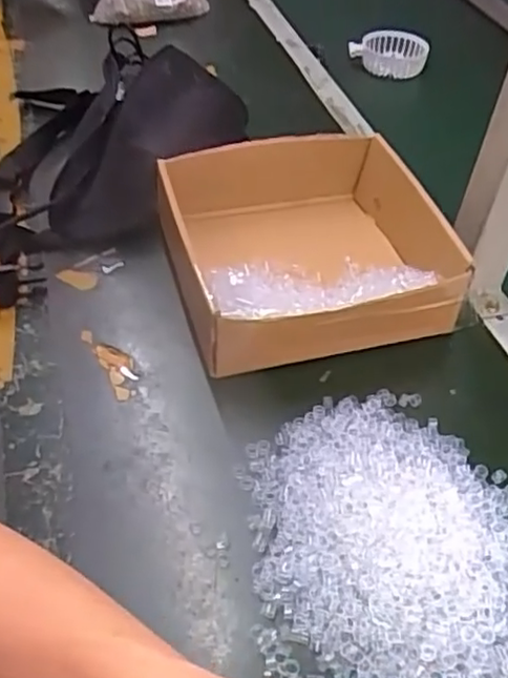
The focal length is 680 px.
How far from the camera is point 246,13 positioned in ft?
3.313

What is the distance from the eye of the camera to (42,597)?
0.327 meters

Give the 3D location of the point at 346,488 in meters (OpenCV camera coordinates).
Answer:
(0.056, 0.090, 0.410)

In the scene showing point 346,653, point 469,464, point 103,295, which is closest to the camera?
point 346,653

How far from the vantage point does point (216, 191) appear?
616 millimetres

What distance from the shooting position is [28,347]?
1.727ft

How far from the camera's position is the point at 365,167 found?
0.633 m

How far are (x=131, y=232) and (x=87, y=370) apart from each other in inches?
5.79

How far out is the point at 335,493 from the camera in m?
0.413

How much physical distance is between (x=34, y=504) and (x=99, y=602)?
0.123 m

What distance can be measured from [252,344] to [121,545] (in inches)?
6.42

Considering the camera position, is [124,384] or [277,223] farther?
[277,223]

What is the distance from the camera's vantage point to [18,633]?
1.041 ft

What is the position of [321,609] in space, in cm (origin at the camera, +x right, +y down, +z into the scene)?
(3.8, 15.1, 37.6)

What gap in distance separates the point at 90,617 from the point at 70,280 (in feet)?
1.083

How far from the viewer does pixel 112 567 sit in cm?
40.3

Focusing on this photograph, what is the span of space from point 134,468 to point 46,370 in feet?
0.378

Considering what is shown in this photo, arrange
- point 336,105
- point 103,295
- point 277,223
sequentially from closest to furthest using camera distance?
point 103,295 < point 277,223 < point 336,105

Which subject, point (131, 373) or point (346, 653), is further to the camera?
point (131, 373)

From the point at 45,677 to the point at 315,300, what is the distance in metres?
0.313

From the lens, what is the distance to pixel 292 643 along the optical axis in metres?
0.372

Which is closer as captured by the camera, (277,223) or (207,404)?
(207,404)

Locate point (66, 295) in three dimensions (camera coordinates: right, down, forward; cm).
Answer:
(-15.7, -3.6, 57.1)
